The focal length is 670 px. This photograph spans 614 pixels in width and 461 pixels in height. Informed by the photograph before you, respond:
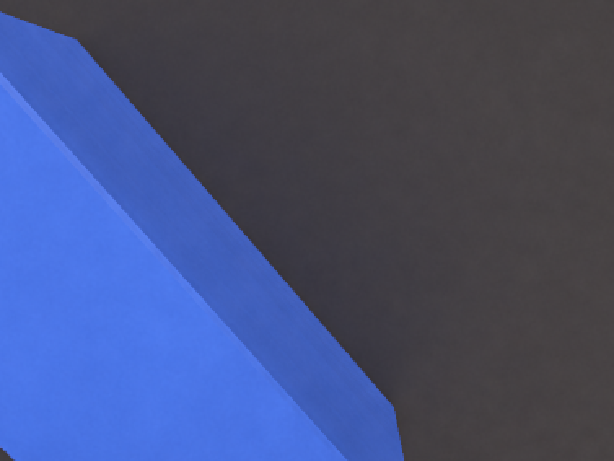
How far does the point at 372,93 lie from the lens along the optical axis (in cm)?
14.2

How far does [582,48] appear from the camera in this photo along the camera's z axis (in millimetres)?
138

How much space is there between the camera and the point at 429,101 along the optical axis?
14.1cm

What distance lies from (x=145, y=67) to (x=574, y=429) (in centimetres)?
12.4

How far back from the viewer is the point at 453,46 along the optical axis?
13.9cm

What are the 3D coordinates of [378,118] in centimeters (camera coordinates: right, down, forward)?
(1.5, -2.4, 14.2)

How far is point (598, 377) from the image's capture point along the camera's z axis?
0.15 meters

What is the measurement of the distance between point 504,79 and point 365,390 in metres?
0.07

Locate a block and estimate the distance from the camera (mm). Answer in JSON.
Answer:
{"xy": [100, 298], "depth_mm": 96}

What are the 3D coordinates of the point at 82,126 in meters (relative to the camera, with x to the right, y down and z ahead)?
(-0.034, -0.016, 0.106)

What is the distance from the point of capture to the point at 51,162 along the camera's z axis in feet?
0.31

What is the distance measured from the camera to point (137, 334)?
96 mm

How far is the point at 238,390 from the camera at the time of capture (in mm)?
97
